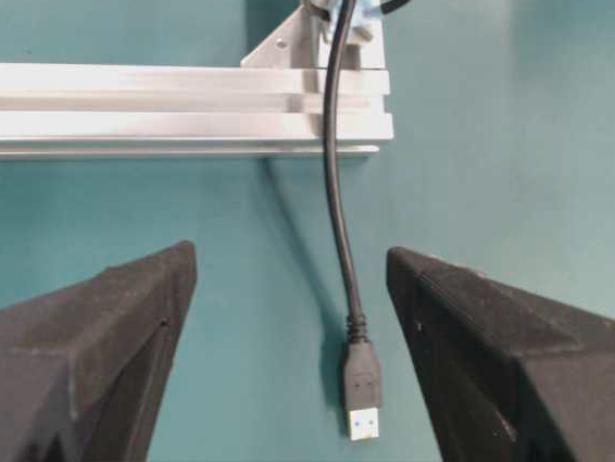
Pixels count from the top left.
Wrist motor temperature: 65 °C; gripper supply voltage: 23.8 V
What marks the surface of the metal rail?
Long straight horizontal grooves
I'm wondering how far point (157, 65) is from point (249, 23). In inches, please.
1.8 inches.
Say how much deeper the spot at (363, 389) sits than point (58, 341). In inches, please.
7.5 inches.
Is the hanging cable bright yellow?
No, the hanging cable is black.
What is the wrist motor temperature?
The wrist motor temperature is 65 °C.
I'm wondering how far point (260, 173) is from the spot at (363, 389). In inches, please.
3.9 inches.
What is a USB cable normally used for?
It is used to carry power or data between electronic devices.
